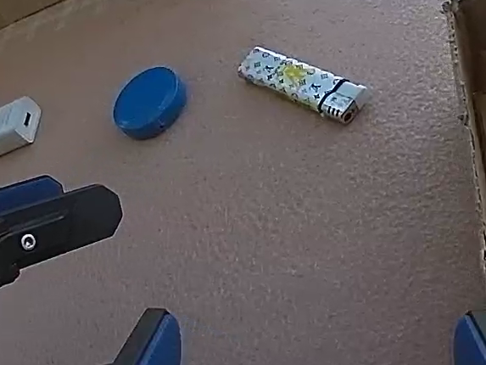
From the viewpoint of someone looking back toward the camera, is the patterned lighter left of the white charger?
a) yes
b) no
a) yes
If the image were flipped left-to-right, on which side of the white charger would the patterned lighter be, left or right?
a) left
b) right
a) left
